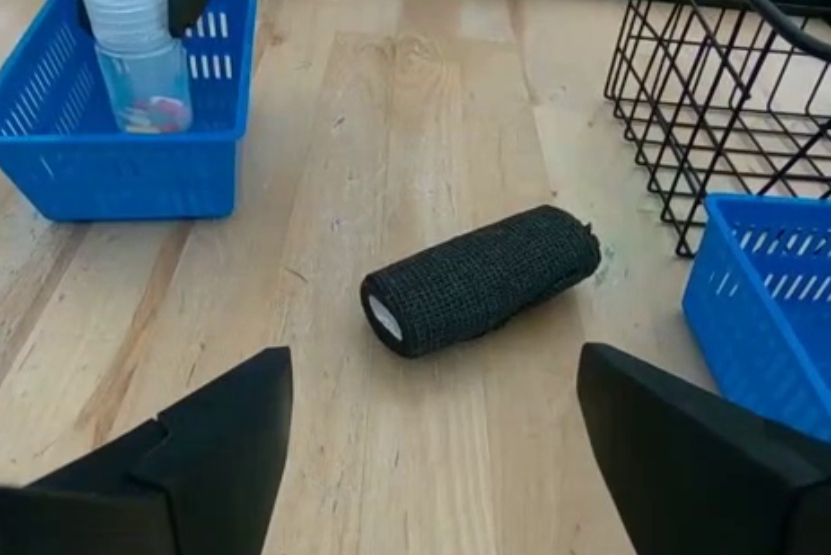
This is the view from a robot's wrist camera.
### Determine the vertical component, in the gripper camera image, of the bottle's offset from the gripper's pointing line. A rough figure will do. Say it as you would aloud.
Five centimetres up.

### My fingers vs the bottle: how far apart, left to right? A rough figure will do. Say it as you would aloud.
Eleven centimetres to the left.

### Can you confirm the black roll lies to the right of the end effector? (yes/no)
Yes.

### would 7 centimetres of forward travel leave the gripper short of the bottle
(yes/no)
Yes.

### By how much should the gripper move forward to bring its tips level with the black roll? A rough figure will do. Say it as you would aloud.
Twelve centimetres.

